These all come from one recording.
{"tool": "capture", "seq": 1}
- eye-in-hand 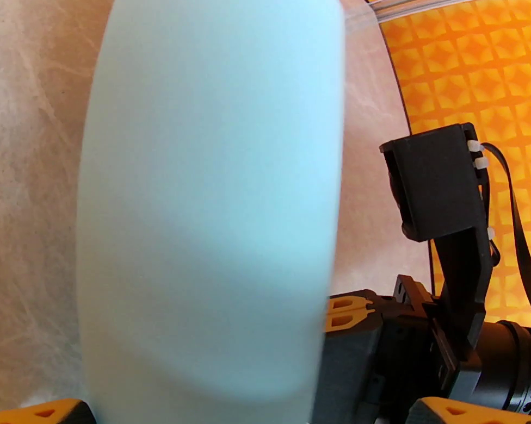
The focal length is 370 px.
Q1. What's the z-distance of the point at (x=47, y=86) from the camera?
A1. 4.4 inches.

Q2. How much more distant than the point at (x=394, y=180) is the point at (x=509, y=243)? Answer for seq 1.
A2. 15.7 inches.

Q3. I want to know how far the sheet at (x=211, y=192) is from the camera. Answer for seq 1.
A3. 3.0 inches.

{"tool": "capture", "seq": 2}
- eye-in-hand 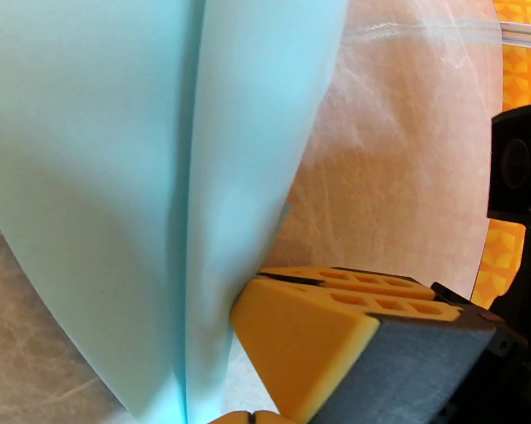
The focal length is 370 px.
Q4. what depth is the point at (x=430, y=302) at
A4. 3.8 inches.

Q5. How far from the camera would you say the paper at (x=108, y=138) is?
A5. 2.9 inches.

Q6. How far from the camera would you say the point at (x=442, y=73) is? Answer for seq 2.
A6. 8.7 inches.

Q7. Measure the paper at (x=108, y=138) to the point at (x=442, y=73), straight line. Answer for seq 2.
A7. 9.2 inches.

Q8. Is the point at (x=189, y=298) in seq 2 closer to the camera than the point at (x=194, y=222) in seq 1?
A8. No.

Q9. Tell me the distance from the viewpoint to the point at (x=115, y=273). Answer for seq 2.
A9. 3.1 inches.

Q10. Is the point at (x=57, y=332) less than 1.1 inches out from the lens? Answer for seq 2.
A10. No.

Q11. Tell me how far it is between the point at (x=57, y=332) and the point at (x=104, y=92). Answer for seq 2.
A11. 2.2 inches.

